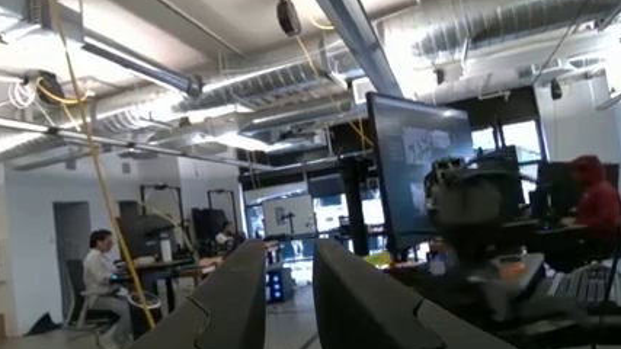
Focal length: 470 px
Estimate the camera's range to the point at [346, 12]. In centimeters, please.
301.6 centimeters
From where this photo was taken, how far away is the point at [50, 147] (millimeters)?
5374 millimeters
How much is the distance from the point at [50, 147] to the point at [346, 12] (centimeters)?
417.3 centimeters
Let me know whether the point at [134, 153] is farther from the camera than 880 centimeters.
no
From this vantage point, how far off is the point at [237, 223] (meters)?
5.452 meters
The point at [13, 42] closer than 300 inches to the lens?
yes
